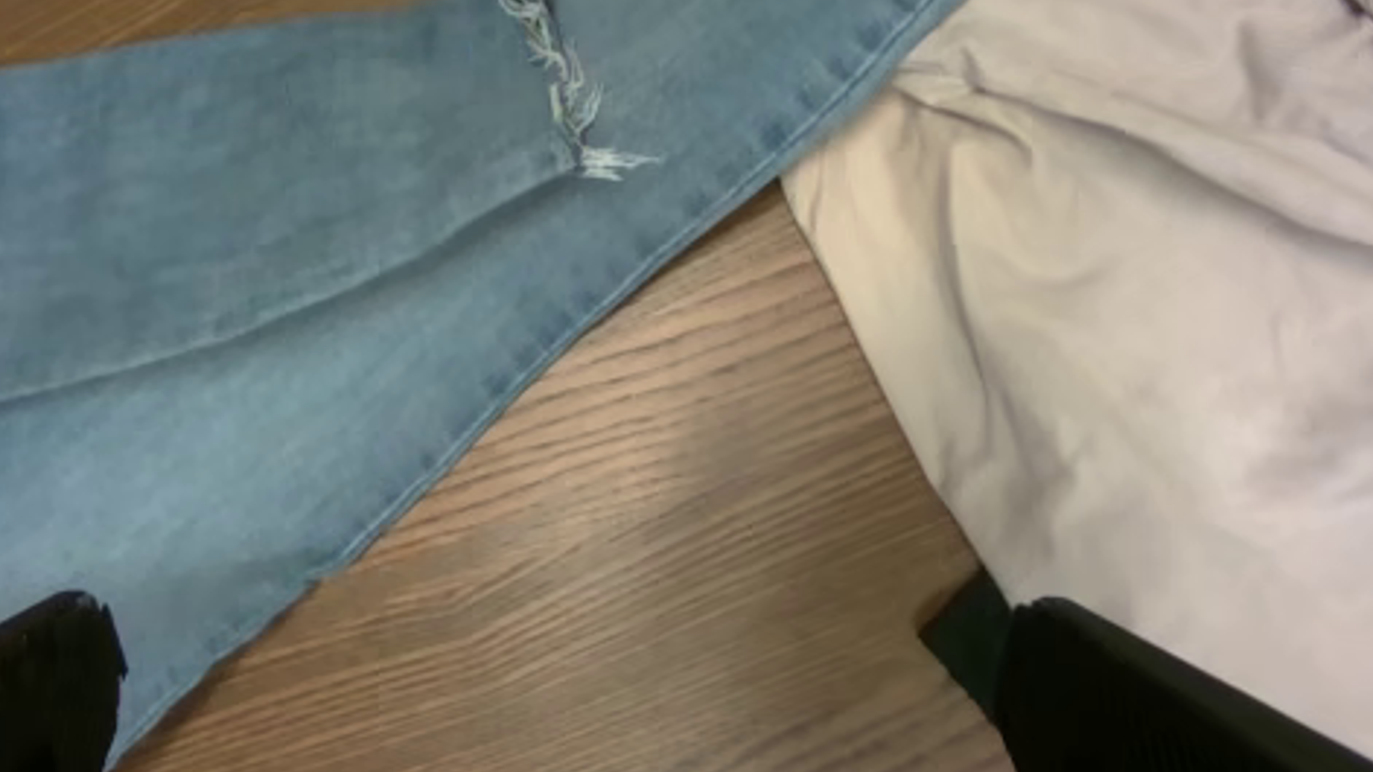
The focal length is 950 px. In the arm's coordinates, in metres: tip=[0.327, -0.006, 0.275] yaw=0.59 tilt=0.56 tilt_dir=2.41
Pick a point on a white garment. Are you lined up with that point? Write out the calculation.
White garment: pixel (1144, 214)
Spot straight below the gripper: (667, 470)
Gap right in the image ≈ 0.168 m
Gap up in the image ≈ 0.093 m
Image right, in the arm's axes = (cos(yaw), sin(yaw)) = (cos(0.59), sin(0.59)) = (0.831, 0.556)
Image up, in the arm's axes = (-sin(yaw), cos(yaw)) = (-0.556, 0.831)
Move = gap right * image right + gap up * image up = 0.168 * (0.831, 0.556) + 0.093 * (-0.556, 0.831) = (0.088, 0.171) m
Target = tip + move = (0.327, -0.006) + (0.088, 0.171) = (0.415, 0.165) m
Distance to move = sqrt(0.088^2 + 0.171^2) = 0.192 m
Lined up (within 0.02 m)? 0.192 >= 0.02, so no
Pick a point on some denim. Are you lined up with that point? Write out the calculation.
Denim: pixel (94, 316)
Spot straight below the gripper: (667, 470)
Gap right in the image ≈ -0.249 m
Gap up in the image ≈ 0.062 m
Image right, in the arm's axes = (cos(yaw), sin(yaw)) = (cos(0.59), sin(0.59)) = (0.831, 0.556)
Image up, in the arm's axes = (-sin(yaw), cos(yaw)) = (-0.556, 0.831)
Move = gap right * image right + gap up * image up = -0.249 * (0.831, 0.556) + 0.062 * (-0.556, 0.831) = (-0.241, -0.087) m
Target = tip + move = (0.327, -0.006) + (-0.241, -0.087) = (0.086, -0.093) m
Distance to move = sqrt((-0.241)^2 + (-0.087)^2) = 0.256 m
Lined up (within 0.02 m)? 0.256 >= 0.02, so no
